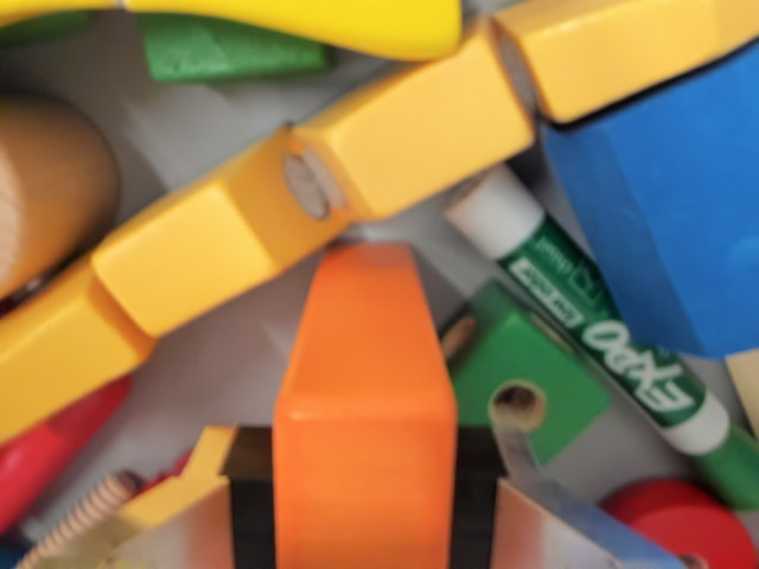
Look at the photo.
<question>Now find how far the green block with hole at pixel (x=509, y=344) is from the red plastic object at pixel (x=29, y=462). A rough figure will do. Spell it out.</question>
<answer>Twelve centimetres.</answer>
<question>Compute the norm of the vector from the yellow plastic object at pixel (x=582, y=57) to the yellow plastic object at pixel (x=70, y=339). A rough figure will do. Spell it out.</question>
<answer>Ten centimetres.</answer>
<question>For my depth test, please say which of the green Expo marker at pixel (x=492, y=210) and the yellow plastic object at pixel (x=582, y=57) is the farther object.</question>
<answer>The green Expo marker.</answer>
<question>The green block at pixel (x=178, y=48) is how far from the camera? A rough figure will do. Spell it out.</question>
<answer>Eleven centimetres.</answer>
